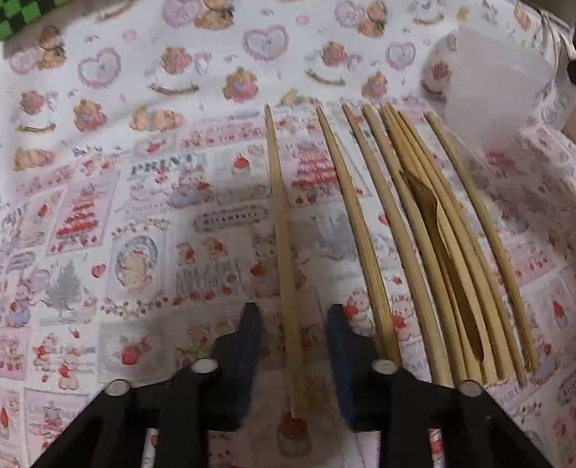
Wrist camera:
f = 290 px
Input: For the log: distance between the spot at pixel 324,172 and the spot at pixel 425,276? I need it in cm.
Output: Estimated: 9.5 cm.
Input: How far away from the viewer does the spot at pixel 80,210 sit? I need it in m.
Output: It's about 0.177 m away.
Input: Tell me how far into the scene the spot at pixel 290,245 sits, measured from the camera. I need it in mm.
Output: I'd say 157 mm.
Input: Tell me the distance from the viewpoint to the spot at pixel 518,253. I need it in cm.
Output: About 15.0 cm.
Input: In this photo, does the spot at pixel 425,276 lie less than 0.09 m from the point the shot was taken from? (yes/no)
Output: No
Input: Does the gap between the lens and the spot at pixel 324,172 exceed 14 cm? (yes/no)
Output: Yes
